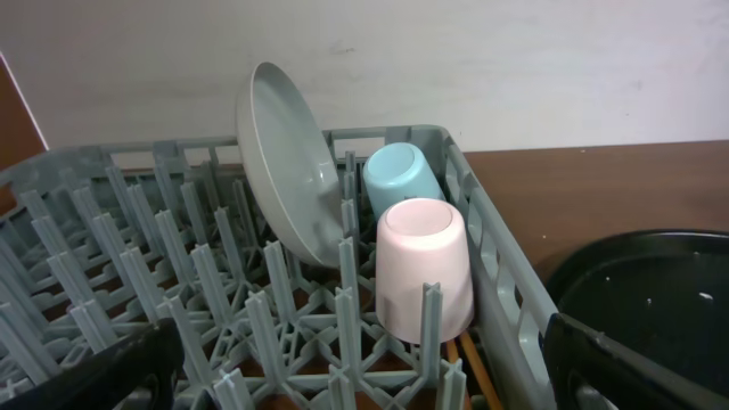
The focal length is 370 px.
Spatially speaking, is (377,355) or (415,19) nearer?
(377,355)

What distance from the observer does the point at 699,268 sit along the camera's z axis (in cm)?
34.1

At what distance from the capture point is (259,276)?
35.8cm

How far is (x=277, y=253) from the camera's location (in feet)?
0.864

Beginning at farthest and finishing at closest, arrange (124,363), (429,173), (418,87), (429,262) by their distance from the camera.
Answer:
1. (418,87)
2. (429,173)
3. (429,262)
4. (124,363)

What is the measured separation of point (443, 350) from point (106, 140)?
0.649 m

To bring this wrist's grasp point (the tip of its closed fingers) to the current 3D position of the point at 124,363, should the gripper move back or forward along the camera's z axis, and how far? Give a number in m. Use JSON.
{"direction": "back", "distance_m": 0.022}

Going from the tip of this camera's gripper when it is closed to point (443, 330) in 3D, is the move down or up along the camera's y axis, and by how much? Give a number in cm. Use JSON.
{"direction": "down", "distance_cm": 5.3}

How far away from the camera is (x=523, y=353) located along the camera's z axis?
0.206 metres

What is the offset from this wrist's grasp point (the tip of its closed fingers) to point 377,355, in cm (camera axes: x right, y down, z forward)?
(1.0, 7.6, 17.4)

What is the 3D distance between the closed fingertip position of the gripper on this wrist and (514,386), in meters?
0.164

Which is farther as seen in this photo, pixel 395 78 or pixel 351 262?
pixel 395 78

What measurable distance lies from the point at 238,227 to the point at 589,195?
438 millimetres

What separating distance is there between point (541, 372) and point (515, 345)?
0.025m

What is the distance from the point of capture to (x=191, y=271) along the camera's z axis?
35.0cm

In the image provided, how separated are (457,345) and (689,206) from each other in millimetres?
383

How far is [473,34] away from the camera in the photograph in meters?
0.532

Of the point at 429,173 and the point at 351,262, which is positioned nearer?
the point at 351,262

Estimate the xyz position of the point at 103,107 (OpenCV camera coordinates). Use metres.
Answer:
(-0.427, -0.159, 0.596)

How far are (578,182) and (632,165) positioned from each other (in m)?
0.112

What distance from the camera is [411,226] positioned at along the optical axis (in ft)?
0.783

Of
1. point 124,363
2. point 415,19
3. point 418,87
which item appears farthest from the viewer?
point 418,87

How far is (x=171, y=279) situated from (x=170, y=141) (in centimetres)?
17.8

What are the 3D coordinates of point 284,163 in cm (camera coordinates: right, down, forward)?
(-7.8, -4.0, 35.5)

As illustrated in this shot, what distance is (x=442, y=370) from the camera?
0.248 metres

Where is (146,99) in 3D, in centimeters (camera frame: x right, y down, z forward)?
(-35.1, -17.0, 58.8)

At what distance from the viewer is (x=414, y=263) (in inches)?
8.97
